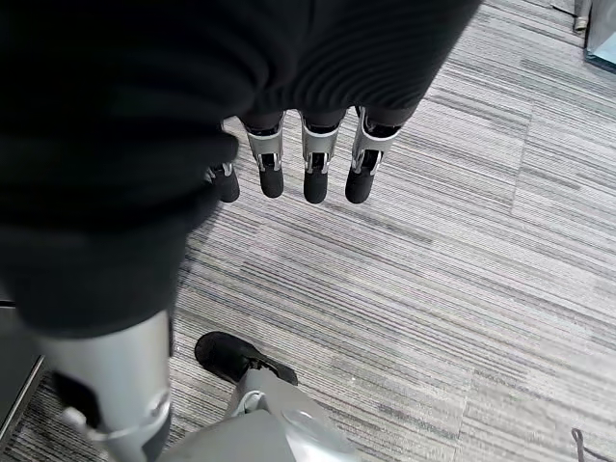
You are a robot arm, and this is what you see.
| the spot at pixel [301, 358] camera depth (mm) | 529 |
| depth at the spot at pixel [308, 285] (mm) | 569 |
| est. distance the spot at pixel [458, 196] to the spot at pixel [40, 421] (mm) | 857 |
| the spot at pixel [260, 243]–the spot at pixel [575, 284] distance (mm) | 600 |
